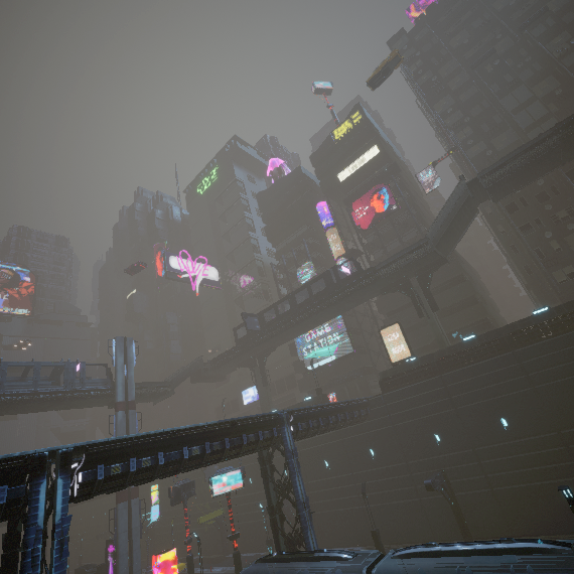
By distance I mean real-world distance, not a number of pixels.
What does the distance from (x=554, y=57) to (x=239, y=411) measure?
70.9 metres

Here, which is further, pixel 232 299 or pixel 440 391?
pixel 232 299

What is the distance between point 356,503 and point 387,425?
26.8 ft

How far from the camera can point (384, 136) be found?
5748cm

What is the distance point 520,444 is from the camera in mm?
23817

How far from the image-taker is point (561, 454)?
22.2 m

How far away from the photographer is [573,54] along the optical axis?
34146 mm

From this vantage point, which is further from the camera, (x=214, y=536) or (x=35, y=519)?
(x=214, y=536)

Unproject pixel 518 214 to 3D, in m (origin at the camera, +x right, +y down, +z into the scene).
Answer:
(25.51, -7.94, 34.86)

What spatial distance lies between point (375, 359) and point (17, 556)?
42827 mm

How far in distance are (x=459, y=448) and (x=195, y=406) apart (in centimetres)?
6185

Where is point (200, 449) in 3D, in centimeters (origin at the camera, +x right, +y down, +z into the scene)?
(-461, 872, 1748)

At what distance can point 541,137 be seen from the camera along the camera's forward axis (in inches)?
1058

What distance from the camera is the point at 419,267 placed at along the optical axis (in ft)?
114

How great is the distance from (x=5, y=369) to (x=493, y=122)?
61.5 m

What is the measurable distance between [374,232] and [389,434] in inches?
1153

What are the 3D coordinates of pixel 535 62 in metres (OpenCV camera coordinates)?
(29.85, -26.93, 37.76)

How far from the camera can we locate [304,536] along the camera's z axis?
19.7 metres

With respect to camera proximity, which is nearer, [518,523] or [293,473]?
[293,473]

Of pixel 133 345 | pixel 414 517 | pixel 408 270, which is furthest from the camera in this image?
pixel 133 345

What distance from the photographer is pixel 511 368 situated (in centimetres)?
2498

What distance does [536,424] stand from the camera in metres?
23.6

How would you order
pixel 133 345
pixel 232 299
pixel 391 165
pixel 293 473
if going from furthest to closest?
pixel 232 299
pixel 391 165
pixel 133 345
pixel 293 473
